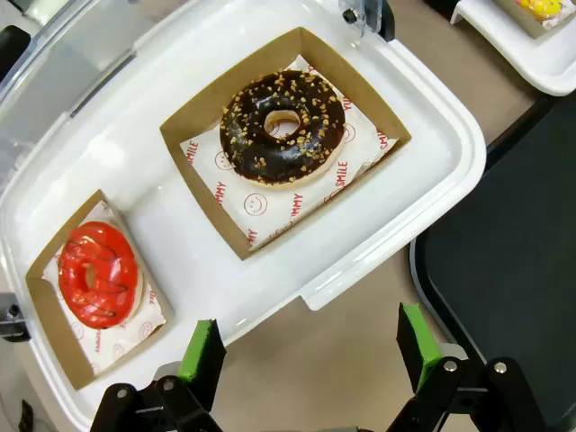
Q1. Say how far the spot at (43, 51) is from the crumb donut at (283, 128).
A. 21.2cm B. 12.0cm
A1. A

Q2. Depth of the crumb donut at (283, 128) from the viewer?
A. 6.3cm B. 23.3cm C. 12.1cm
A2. B

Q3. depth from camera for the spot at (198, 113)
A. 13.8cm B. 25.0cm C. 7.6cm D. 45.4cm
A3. B

